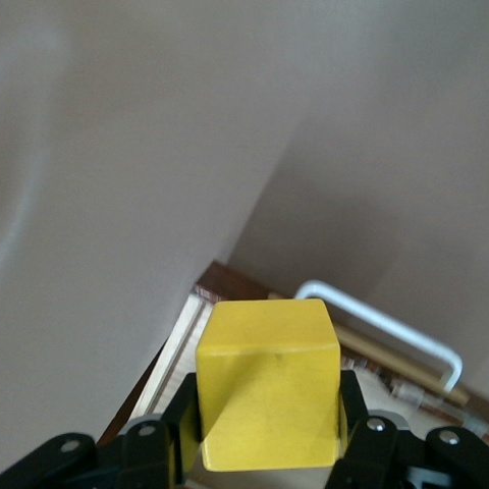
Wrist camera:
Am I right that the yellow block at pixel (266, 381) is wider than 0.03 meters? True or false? true
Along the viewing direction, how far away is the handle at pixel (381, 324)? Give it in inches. The depth is 13.4 inches.
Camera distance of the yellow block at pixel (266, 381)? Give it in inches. 5.3 inches or so.
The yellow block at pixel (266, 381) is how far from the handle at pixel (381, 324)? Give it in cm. Around 22.2 centimeters.
